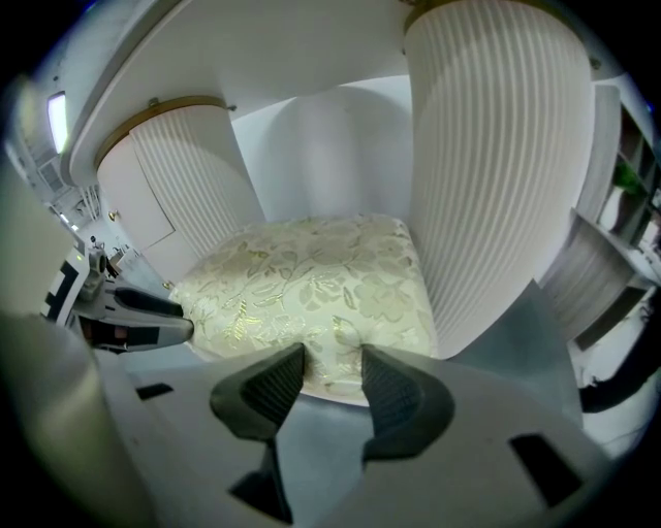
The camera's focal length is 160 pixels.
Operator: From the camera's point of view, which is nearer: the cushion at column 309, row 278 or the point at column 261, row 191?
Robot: cushion at column 309, row 278
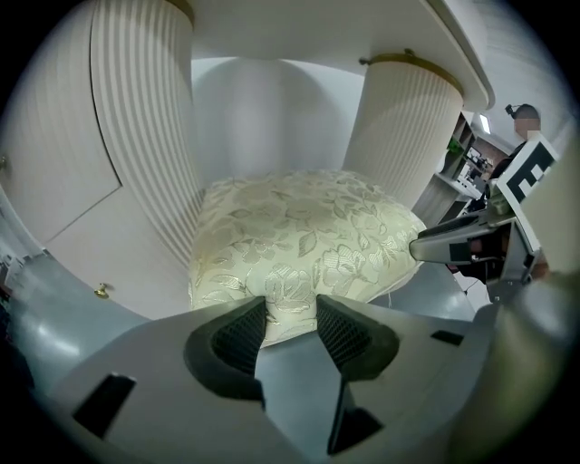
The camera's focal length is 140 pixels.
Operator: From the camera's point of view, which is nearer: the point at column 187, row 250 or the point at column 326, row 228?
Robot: point at column 326, row 228
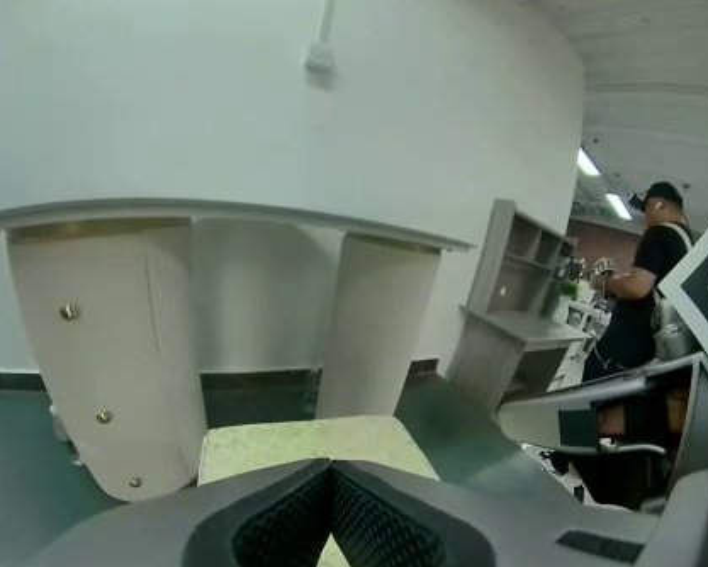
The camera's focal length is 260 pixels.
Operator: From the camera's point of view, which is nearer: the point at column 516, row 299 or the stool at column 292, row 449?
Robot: stool at column 292, row 449
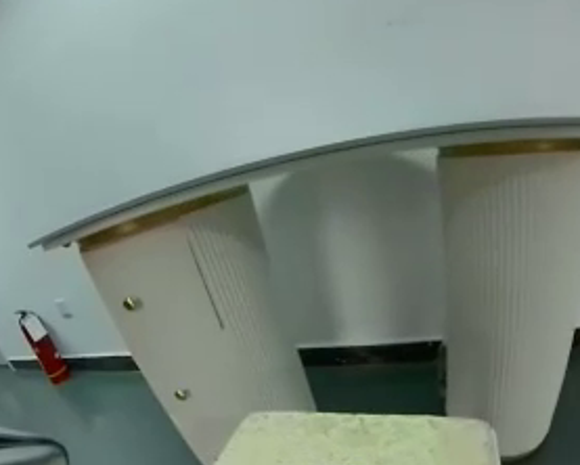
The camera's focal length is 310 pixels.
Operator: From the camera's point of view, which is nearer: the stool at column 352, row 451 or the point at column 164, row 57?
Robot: stool at column 352, row 451
